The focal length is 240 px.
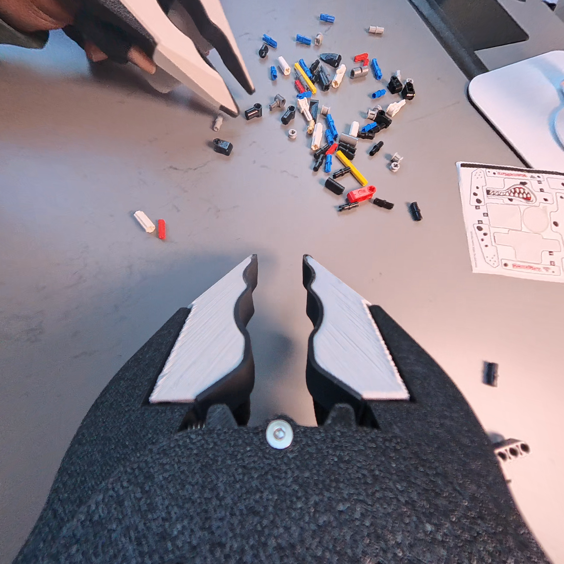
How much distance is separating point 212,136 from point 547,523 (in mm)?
356

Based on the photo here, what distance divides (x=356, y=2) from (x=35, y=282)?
16.80 inches

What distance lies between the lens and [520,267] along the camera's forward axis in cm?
19.0

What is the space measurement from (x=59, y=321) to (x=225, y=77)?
0.251 meters

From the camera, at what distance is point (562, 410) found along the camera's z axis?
0.161 metres

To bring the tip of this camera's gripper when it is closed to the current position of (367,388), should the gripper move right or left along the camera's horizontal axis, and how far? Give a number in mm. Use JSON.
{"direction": "right", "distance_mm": 23}

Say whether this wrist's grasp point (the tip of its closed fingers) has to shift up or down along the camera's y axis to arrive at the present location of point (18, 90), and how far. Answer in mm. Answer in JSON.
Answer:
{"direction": "up", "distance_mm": 152}

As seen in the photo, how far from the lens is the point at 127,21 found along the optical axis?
142 millimetres

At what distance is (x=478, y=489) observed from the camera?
0.047 meters

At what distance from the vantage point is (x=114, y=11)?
137mm

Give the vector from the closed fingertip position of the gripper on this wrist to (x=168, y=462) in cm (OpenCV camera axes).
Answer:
(-2.3, 5.0, -10.5)

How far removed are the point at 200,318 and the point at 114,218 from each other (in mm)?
146

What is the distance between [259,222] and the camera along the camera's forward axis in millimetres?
187

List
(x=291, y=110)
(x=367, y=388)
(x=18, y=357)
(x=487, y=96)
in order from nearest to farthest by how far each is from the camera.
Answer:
1. (x=367, y=388)
2. (x=18, y=357)
3. (x=291, y=110)
4. (x=487, y=96)

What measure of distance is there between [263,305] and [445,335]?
13.3cm

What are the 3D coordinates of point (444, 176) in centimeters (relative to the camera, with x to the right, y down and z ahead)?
(14.6, -9.4, 21.2)

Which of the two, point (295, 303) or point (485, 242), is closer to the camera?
point (295, 303)

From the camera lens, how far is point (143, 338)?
157mm

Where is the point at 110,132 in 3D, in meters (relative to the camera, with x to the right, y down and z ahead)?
(-0.146, -0.127, 0.201)

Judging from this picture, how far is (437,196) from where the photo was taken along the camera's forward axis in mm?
206

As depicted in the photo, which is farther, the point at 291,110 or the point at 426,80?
the point at 426,80

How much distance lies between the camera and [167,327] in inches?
3.31

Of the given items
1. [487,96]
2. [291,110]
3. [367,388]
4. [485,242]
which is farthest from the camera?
[487,96]

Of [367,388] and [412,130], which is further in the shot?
[412,130]

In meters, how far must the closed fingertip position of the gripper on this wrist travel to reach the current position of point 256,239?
0.040

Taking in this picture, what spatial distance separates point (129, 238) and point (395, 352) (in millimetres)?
189

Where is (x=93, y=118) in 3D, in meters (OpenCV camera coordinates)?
(-0.162, -0.140, 0.204)
